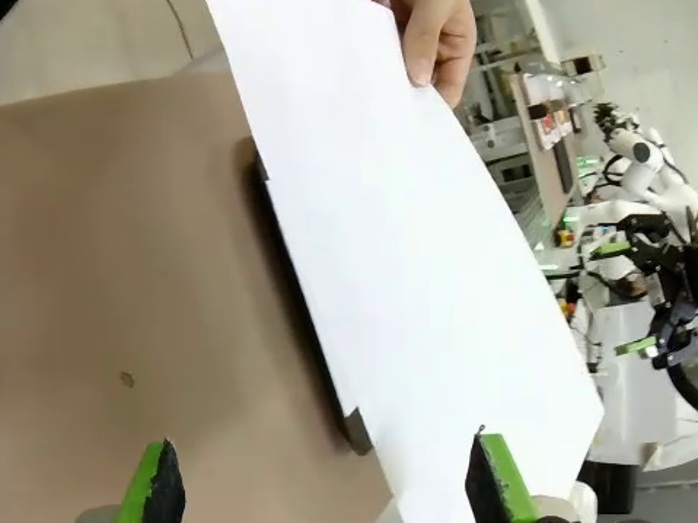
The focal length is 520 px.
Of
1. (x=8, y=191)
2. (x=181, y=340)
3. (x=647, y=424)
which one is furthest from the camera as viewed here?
(x=647, y=424)

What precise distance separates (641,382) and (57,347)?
2510mm

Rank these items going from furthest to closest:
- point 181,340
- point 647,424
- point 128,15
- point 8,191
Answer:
1. point 647,424
2. point 128,15
3. point 181,340
4. point 8,191

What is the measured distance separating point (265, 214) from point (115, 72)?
1.209 meters

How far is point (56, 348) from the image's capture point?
1.151ft

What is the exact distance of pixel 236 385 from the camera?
0.501 m

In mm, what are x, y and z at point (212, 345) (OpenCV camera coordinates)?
(-130, 80, 483)

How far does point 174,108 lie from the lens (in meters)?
0.492

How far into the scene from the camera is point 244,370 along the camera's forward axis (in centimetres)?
51.2

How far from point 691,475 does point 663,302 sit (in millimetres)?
4698

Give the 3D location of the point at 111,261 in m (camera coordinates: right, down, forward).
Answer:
(-0.198, -0.003, 0.408)

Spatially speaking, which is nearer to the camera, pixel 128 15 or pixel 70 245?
pixel 70 245

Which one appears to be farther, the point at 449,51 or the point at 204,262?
the point at 204,262

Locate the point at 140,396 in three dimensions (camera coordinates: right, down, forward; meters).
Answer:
(-0.175, 0.112, 0.407)

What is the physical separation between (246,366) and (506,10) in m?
4.659

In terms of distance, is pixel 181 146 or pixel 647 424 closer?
pixel 181 146

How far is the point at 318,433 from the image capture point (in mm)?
593

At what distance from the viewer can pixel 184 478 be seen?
426mm

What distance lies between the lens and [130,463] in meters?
0.384

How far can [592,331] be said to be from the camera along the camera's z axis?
2480mm

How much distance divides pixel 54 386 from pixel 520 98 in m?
2.049

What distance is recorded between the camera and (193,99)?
20.24 inches

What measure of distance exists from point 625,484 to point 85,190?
2.789 metres
